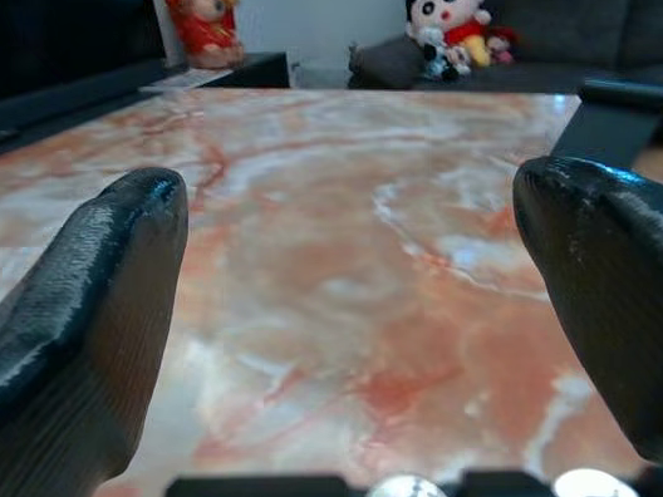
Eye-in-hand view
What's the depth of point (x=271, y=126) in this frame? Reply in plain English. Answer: Judging by eye, point (x=271, y=126) is 62.1 cm from the camera.
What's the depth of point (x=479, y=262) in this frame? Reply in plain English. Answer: Judging by eye, point (x=479, y=262) is 32.8 cm from the camera.
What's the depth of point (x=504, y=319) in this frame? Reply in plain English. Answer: Judging by eye, point (x=504, y=319) is 28.1 cm from the camera.
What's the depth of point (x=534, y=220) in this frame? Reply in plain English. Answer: Judging by eye, point (x=534, y=220) is 9.7 cm from the camera.
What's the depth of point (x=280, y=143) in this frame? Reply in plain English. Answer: Judging by eye, point (x=280, y=143) is 56.0 cm from the camera.
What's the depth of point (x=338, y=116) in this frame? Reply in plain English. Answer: Judging by eye, point (x=338, y=116) is 62.9 cm from the camera.
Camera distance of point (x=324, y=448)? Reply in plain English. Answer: Measured from the camera, point (x=324, y=448) is 22.0 cm away.
